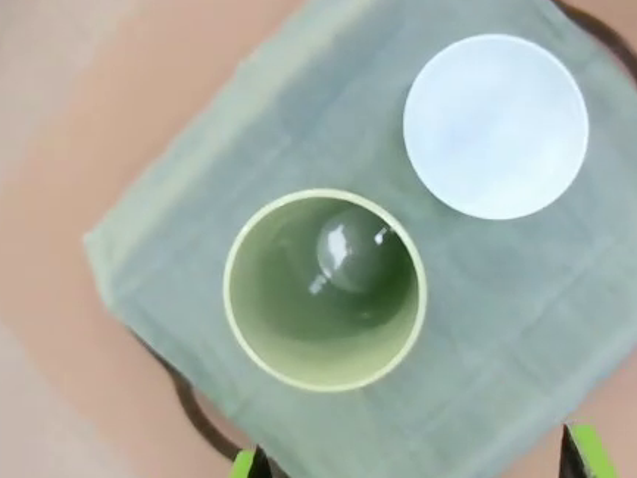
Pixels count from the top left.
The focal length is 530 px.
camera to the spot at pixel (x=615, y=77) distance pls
Approx. 32.0 cm
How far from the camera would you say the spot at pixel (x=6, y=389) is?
Approx. 54.0 cm
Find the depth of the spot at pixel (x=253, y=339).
Approx. 23.7 cm
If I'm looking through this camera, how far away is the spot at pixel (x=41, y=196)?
Approx. 42.5 cm
